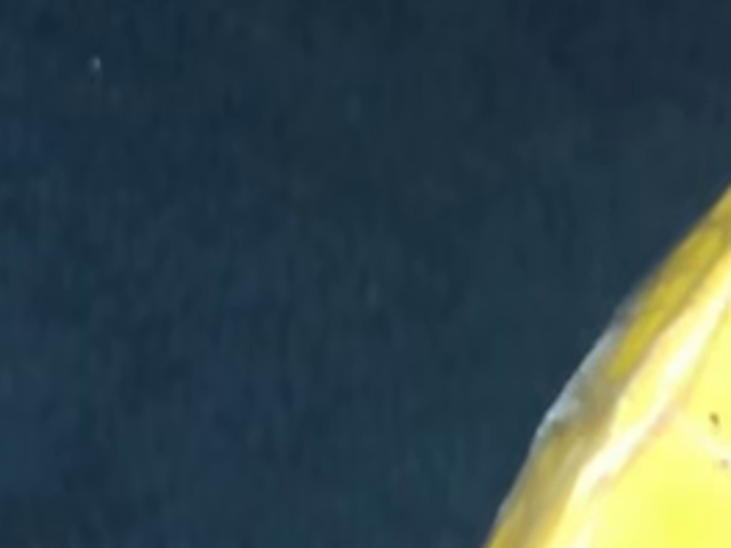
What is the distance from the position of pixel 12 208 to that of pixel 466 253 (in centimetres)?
4.3

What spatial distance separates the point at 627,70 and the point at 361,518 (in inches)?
2.01

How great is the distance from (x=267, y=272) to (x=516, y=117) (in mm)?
29

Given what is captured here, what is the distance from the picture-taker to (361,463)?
158 millimetres

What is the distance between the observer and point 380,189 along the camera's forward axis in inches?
6.38

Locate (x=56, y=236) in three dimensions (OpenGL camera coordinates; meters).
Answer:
(-0.029, 0.003, -0.157)

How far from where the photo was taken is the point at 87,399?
0.511 feet

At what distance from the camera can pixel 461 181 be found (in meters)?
0.163

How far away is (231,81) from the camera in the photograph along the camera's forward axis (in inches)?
6.36

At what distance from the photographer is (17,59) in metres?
0.159

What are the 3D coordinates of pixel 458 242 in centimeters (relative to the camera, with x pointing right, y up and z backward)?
(0.9, 0.3, -16.2)

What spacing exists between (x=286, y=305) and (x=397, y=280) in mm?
11

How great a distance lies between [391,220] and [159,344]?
0.99 inches

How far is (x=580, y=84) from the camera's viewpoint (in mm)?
166

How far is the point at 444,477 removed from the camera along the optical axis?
0.520 feet

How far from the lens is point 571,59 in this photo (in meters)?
0.166

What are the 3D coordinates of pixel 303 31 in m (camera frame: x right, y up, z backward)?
(-0.006, 0.023, -0.163)
